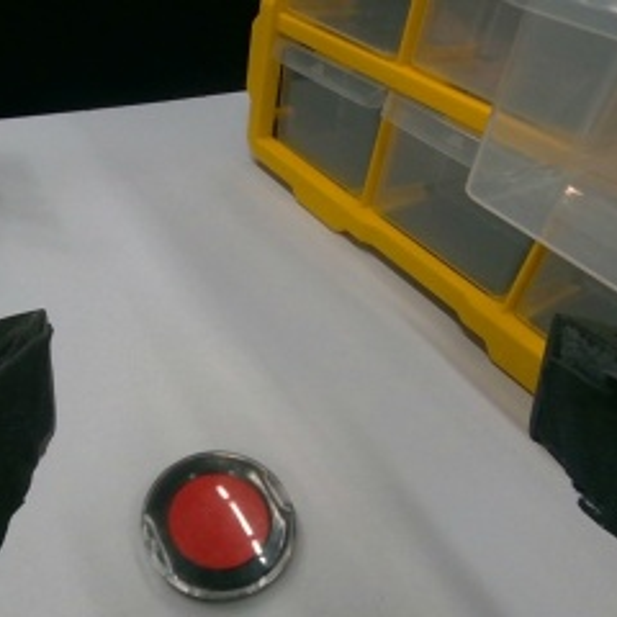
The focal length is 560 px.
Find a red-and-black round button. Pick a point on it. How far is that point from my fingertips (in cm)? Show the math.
Where the fingertips would meet: pixel (279, 340), depth: about 11.2 cm
Red-and-black round button: pixel (219, 520), depth: about 22.2 cm
Ahead = object depth - fingertip depth = 22.2 - 11.2 = 11.0 cm
Right of the fingertips: about -1.5 cm
Down from the fingertips: about 7.8 cm
Distance = sqrt(ahead^2 + right^2 + down^2) = sqrt(11.0^2 + (-1.5)^2 + 7.8^2) = 13.6 cm
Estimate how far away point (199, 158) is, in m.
0.48
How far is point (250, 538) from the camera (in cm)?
21.7
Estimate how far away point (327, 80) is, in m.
0.37
